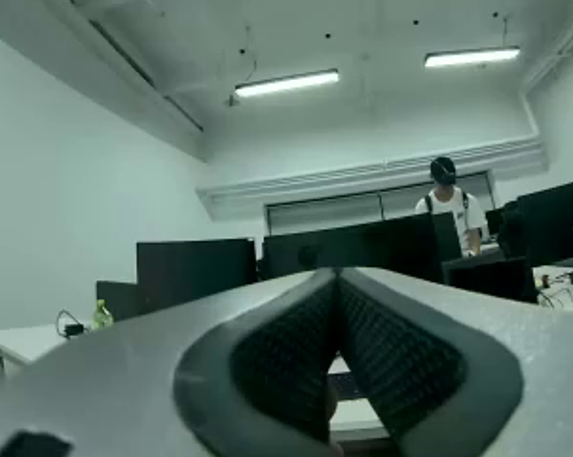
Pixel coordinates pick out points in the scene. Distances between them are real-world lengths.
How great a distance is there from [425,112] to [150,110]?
3.934 metres

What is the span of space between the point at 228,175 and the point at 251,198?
1.730ft

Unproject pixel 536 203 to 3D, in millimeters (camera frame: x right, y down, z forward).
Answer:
(1207, -34, 1123)

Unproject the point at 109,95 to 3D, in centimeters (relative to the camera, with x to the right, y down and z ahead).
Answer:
(-196.6, -127.9, 267.3)

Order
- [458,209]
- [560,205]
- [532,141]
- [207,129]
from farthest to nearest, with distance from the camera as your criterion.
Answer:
[207,129], [532,141], [458,209], [560,205]

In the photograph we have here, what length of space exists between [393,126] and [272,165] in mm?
1967

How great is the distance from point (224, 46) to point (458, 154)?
11.280ft

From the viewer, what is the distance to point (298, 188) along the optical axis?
4.271 meters

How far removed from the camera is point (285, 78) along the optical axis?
2790 mm

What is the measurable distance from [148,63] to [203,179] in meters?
1.985

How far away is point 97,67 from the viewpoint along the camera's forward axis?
8.156 feet

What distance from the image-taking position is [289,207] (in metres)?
4.633

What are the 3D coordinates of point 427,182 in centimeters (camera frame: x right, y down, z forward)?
(211.8, -59.8, 399.0)

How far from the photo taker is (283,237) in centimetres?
108.9

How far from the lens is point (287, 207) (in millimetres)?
4639

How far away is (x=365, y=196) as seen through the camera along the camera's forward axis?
14.116ft

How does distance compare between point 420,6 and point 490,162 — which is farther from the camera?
point 490,162

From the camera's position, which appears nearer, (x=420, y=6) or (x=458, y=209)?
(x=458, y=209)

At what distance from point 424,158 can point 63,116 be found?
4.122m

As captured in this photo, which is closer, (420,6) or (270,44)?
(420,6)

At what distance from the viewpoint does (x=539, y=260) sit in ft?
3.749

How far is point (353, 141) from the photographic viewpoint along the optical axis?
403.6 centimetres

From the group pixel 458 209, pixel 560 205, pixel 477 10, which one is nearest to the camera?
pixel 560 205
